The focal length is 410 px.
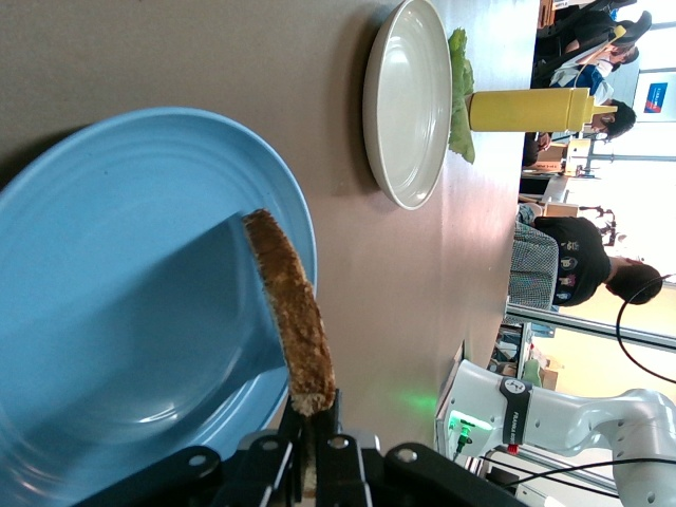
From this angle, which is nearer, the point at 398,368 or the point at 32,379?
the point at 32,379

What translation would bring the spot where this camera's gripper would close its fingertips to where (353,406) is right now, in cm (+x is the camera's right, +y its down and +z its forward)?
(2.3, 9.8, 27.7)

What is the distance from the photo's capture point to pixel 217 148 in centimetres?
21.4

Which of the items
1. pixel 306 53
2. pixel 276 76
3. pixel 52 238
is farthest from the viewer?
pixel 306 53

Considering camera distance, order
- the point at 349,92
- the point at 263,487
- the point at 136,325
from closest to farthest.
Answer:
1. the point at 263,487
2. the point at 136,325
3. the point at 349,92

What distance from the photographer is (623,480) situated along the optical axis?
2.121ft

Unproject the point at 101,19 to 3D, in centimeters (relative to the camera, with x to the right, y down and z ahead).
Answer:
(-10.0, -9.9, 16.9)

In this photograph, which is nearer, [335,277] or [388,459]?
[388,459]

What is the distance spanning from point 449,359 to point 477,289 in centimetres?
22.8

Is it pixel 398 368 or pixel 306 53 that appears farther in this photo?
pixel 398 368

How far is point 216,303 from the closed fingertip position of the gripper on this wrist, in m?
0.101

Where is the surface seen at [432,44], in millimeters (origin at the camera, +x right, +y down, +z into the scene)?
(99, -231, 441)

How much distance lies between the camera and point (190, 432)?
22.8 centimetres

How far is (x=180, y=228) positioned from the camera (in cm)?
20.8

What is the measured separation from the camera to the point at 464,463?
2.852 ft

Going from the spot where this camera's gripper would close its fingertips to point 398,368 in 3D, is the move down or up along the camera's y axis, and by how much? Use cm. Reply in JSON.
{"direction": "down", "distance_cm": 8.6}

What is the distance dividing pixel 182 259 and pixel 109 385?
6.7cm

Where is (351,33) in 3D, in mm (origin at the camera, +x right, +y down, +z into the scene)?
(8, -183, 330)

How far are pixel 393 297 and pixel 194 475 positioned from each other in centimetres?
40.7

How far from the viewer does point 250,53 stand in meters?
0.241

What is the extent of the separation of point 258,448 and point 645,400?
82.3 cm

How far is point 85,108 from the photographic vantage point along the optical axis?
16.8cm

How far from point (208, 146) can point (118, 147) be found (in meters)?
0.047

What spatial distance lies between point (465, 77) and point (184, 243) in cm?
49.1

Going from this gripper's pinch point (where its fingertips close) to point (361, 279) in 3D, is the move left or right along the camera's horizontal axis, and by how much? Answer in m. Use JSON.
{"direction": "right", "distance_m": 0.031}

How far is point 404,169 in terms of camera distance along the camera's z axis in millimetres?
450

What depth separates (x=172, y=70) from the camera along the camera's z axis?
0.654ft
